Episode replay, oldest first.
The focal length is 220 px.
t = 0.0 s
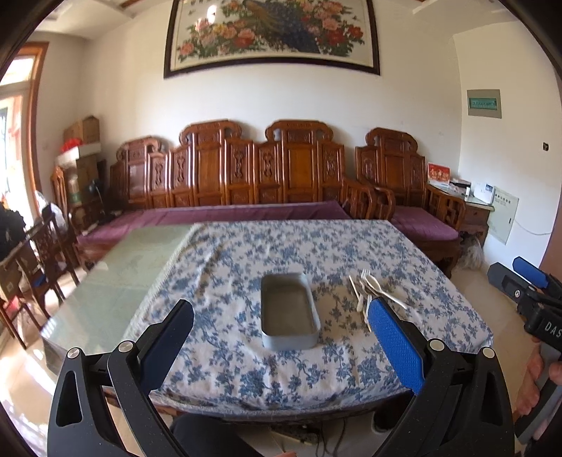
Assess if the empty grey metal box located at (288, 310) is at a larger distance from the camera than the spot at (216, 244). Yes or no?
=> No.
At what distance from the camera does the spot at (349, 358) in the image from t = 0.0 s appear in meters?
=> 0.375 m.
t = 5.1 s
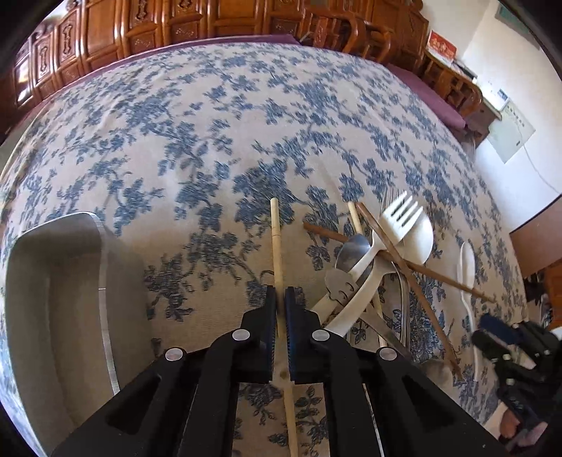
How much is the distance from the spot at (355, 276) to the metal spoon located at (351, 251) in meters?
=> 0.019 m.
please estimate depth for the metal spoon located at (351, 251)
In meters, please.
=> 0.147 m.
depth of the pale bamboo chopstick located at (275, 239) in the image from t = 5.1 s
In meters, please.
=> 0.143 m.
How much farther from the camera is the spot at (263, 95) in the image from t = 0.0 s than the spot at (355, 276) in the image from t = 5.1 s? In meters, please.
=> 1.336 m.
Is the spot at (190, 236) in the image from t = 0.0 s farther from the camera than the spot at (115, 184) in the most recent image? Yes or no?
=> Yes.
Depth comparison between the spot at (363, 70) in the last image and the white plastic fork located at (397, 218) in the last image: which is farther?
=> The spot at (363, 70) in the last image.
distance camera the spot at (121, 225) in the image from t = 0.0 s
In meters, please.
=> 1.315 m.
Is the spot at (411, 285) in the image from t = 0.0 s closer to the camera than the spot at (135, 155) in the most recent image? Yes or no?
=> No.
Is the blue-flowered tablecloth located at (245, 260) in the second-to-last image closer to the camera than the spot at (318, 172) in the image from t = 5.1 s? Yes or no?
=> No.
